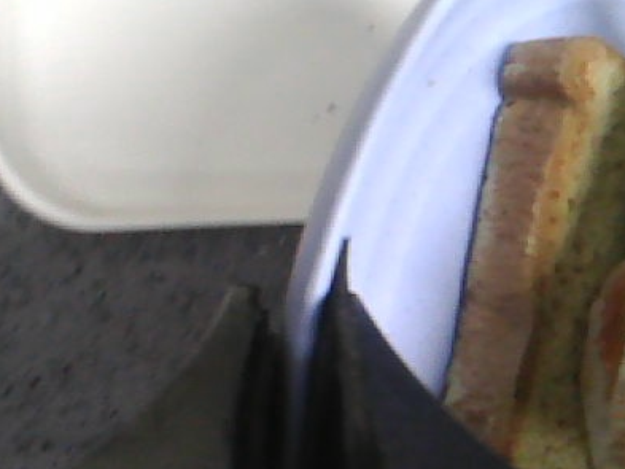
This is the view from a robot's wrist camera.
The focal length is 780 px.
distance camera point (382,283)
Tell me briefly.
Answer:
Its depth is about 0.16 metres.
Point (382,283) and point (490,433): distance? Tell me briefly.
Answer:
Roughly 0.04 metres in a straight line.
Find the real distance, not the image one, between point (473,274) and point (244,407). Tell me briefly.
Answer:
I'd say 0.10 metres.
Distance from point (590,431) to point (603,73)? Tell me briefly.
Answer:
Close to 0.08 metres.
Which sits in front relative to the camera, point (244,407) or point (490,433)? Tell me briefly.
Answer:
It's point (244,407).
